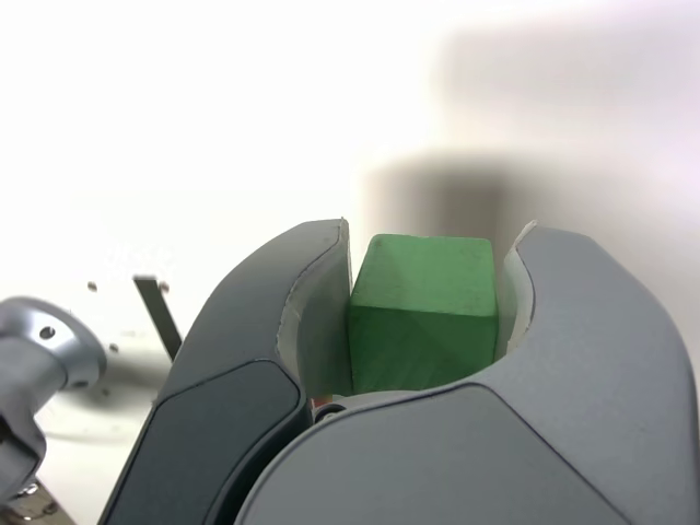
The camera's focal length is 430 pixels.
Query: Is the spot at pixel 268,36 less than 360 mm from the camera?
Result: Yes
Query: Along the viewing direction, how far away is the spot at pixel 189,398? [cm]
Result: That's 6.9 cm.
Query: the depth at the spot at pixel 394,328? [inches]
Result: Its depth is about 4.5 in.
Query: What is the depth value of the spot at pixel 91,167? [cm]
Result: 27.0 cm.
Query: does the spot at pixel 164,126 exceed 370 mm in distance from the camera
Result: No
